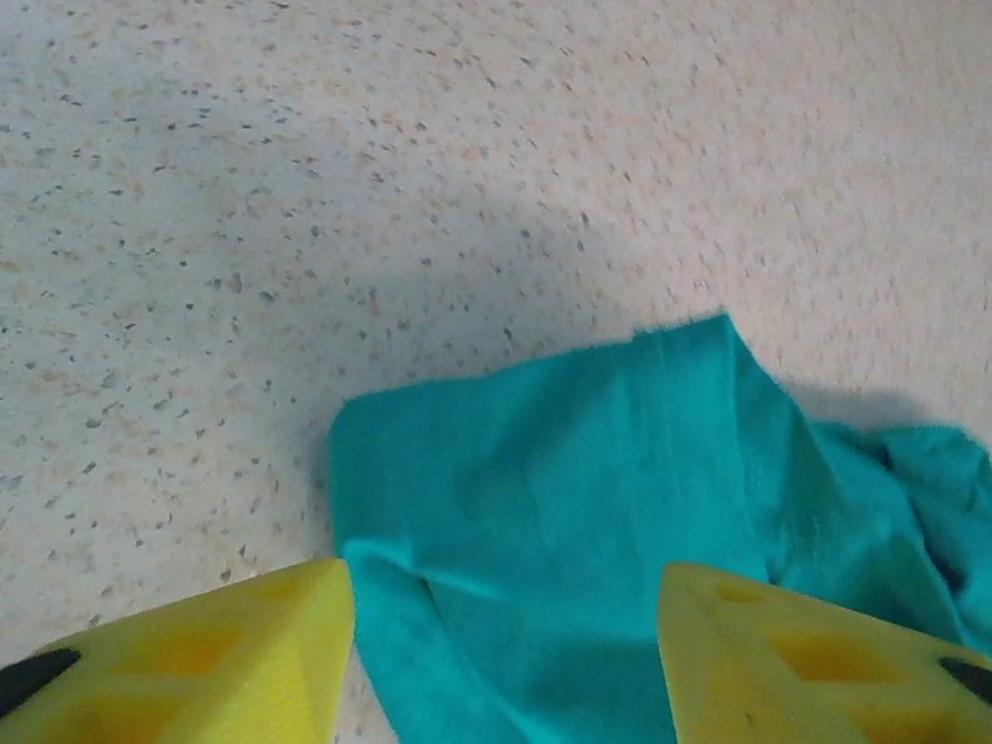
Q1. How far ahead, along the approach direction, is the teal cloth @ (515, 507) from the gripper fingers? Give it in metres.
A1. 0.045 m.

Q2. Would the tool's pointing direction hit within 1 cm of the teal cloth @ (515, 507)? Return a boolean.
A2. False

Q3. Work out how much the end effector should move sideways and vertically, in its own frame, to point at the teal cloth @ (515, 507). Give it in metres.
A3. 0.002 m right / 0.020 m down.

